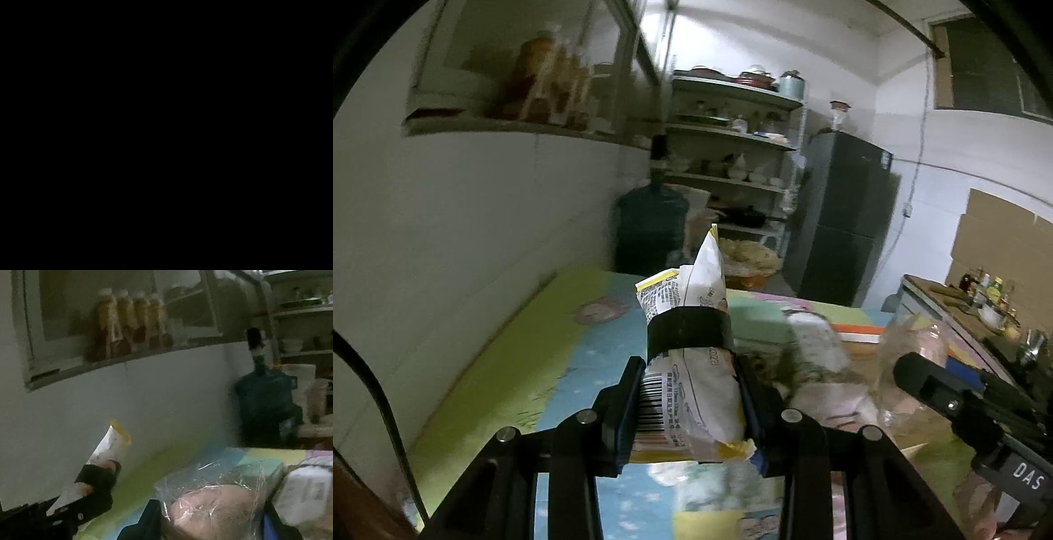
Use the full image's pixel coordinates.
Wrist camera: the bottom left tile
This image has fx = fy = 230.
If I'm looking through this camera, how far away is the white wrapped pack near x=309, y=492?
Approx. 20.6 centimeters.
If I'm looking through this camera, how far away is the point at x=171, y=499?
Approx. 10.7 centimeters.
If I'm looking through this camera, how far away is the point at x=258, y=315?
Approx. 181.2 centimeters.
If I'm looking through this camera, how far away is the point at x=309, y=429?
Approx. 88.2 centimeters.
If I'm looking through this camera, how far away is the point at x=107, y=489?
Approx. 17.7 centimeters.
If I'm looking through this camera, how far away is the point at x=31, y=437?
Approx. 37.8 centimeters.
